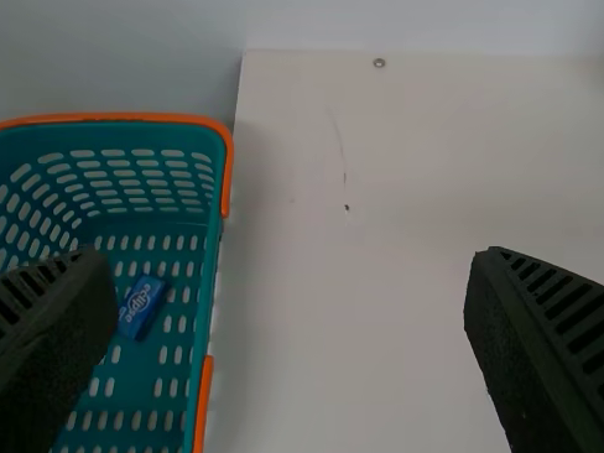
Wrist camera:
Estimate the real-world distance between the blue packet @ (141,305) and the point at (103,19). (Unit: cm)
33.9 cm.
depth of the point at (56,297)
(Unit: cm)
9.6 cm.
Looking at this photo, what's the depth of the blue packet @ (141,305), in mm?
588 mm.
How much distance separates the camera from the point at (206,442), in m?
0.406 m.
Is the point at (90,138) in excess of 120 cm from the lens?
No.
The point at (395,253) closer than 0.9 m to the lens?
Yes.
